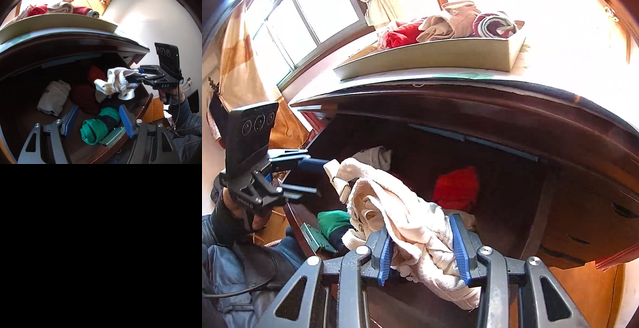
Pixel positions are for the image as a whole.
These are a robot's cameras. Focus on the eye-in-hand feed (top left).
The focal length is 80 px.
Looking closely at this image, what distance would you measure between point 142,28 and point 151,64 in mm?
514

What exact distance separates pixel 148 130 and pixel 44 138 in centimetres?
11.2

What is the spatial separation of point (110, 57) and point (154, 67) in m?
0.175

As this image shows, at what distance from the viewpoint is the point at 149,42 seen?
697 millimetres

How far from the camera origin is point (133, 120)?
0.241 ft

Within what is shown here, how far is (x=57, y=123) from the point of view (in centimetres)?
6.7

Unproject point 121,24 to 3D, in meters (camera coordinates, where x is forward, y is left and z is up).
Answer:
(0.713, -0.282, 0.786)

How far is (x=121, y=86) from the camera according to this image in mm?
150

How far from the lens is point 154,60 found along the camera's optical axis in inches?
32.42

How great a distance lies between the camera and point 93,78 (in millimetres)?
216

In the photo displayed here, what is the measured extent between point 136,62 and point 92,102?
49.4cm

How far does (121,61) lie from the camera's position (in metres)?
0.270

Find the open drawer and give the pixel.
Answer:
(142, 104)

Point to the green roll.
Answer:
(101,127)

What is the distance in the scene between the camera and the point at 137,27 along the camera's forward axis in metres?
0.646

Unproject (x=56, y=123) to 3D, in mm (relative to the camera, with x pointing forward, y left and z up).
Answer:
(68, 45, -39)

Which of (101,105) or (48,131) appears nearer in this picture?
(48,131)

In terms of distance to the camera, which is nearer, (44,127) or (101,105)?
(44,127)
